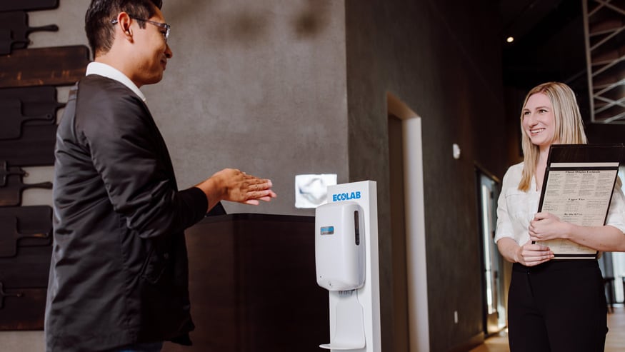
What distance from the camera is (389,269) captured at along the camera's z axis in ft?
13.6

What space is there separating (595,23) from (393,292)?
5142mm

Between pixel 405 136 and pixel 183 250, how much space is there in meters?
3.91

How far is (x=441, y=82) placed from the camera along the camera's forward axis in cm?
595

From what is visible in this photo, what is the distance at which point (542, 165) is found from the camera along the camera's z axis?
2.00 m

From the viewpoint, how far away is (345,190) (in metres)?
2.42

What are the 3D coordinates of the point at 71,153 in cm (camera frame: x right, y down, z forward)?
(-52, -5, 134)

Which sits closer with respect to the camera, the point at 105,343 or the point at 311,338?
the point at 105,343

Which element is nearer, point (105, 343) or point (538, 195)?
point (105, 343)

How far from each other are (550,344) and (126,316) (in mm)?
1212

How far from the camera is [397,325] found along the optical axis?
4930 mm

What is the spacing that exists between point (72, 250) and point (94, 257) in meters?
0.05

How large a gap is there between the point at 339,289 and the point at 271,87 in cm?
165

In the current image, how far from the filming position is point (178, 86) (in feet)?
12.3

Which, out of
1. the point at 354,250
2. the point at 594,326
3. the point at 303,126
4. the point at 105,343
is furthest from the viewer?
the point at 303,126

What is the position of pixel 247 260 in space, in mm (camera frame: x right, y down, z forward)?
(-256, 335, 2426)

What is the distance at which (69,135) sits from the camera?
1.33m

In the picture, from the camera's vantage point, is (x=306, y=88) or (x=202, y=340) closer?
(x=202, y=340)

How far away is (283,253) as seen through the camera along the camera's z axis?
8.42 feet

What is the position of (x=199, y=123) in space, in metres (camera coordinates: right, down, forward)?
(-0.68, -0.31, 3.69)

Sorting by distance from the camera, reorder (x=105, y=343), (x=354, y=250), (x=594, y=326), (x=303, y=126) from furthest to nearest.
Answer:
1. (x=303, y=126)
2. (x=354, y=250)
3. (x=594, y=326)
4. (x=105, y=343)

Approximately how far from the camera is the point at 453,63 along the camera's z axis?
21.4ft

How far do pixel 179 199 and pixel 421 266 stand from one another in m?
3.92
